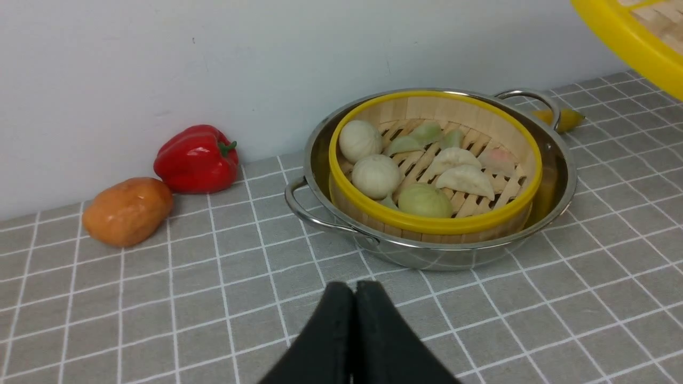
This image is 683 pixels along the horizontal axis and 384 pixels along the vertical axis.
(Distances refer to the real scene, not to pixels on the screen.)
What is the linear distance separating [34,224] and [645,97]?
829 mm

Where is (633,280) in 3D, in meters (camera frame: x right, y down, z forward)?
(0.273, 0.078, 0.456)

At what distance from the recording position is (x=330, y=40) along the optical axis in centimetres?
55.7

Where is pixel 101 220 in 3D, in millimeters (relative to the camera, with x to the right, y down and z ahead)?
(-240, 23, 479)

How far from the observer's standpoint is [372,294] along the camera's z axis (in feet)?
0.347

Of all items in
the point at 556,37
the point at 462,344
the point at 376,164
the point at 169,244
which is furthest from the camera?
the point at 556,37

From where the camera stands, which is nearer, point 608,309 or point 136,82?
point 608,309

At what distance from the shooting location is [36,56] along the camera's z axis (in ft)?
1.521

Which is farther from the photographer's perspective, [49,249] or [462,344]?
[49,249]

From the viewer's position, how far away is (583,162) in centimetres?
59.7

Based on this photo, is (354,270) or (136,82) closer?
(354,270)

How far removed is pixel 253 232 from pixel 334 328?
1.441 feet

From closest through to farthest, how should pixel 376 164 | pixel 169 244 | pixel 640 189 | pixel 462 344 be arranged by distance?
pixel 462 344, pixel 376 164, pixel 169 244, pixel 640 189

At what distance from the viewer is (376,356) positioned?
0.269 feet

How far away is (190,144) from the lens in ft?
1.739

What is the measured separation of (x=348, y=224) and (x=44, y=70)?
33.6 cm

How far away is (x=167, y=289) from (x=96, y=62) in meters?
0.239

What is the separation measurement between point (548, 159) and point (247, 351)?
354 mm

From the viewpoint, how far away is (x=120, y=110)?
1.723ft

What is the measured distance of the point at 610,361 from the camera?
0.392 meters

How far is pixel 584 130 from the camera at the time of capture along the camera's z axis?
2.136ft

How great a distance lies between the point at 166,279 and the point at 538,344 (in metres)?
0.347

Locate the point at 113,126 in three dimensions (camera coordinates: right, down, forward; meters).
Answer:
(-0.254, -0.079, 0.533)
